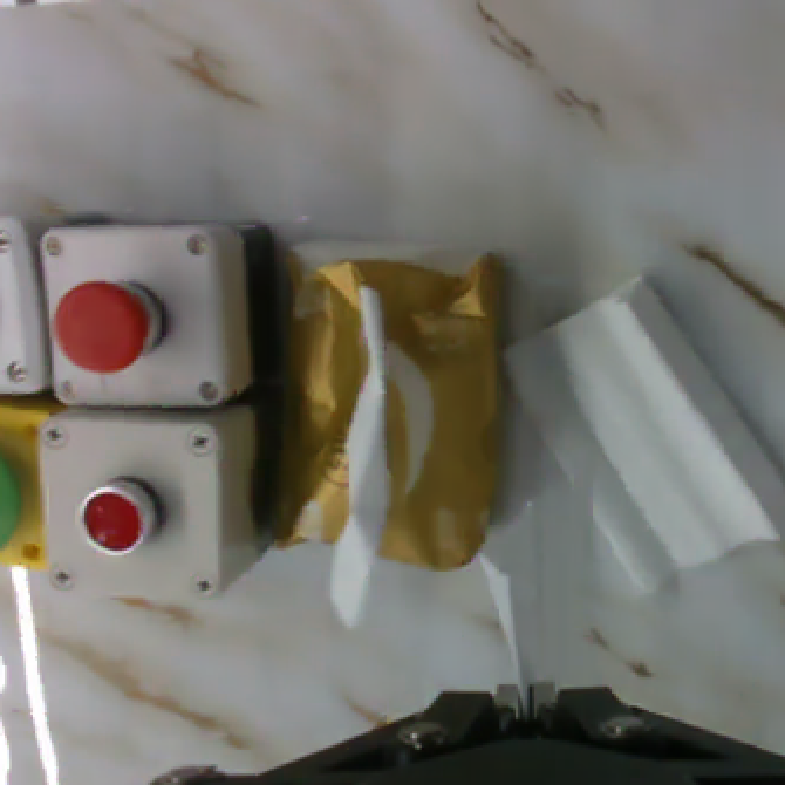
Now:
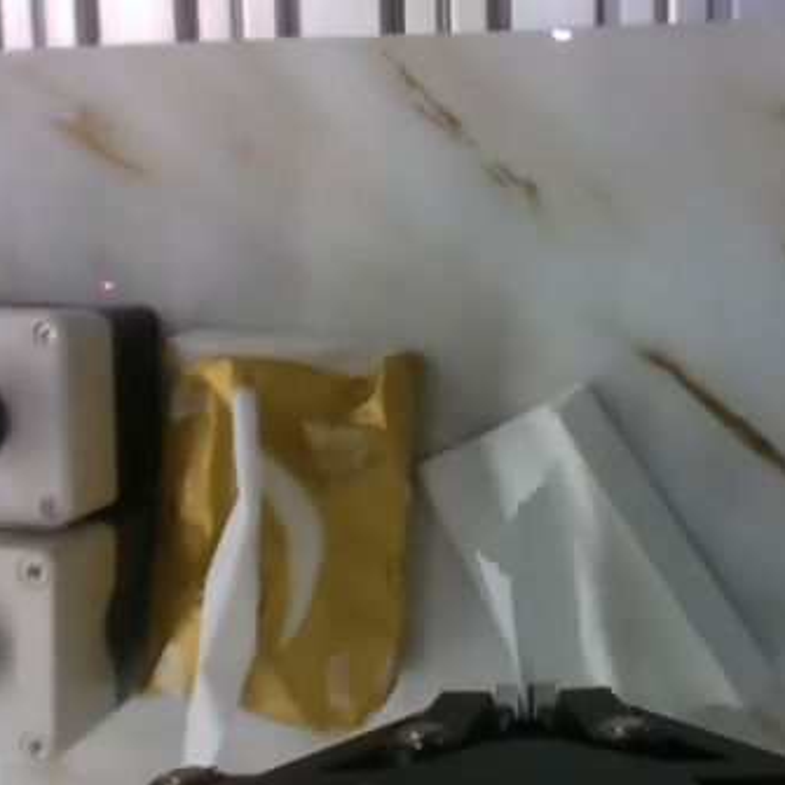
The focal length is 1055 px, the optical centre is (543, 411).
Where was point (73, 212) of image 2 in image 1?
[194, 140]
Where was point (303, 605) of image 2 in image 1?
[419, 466]
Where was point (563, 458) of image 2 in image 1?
[626, 340]
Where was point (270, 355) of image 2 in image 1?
[384, 258]
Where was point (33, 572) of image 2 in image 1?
[200, 442]
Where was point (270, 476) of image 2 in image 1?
[393, 358]
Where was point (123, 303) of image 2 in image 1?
[241, 220]
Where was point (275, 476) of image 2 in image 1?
[396, 358]
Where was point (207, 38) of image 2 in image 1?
out of view
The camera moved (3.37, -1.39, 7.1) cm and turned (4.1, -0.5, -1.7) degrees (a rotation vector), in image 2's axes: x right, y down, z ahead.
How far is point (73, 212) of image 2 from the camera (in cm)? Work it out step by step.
Same point in image 1: (194, 140)
Lens distortion: small
With the camera's turn undone = (194, 140) rotated by (-4.1, 0.5, 1.7) degrees = (217, 210)
Parallax in x = 217 - 73 = 144 px
Pixels from centre = 217 - 543 = -326 px
Depth = (focal length × move right - pixels from centre × move ahead) / parallax = (1055 × 3.37 - (-326) × 7.1) / 144 = (3555.35 - (-2314.6)) / 144 = 5869.95 / 144 = 40.8 cm
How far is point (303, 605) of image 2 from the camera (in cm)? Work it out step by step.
Same point in image 1: (419, 466)
Lens distortion: small
With the camera's turn undone = (419, 466) rotated by (-4.1, 0.5, 1.7) degrees = (425, 538)
Parallax in x = 425 - 303 = 122 px
Pixels from centre = 425 - 543 = -118 px
Depth = (focal length × move right - pixels from centre × move ahead) / parallax = (1055 × 3.37 - (-118) × 7.1) / 122 = (3555.35 - (-837.8)) / 122 = 4393.15 / 122 = 36.0 cm
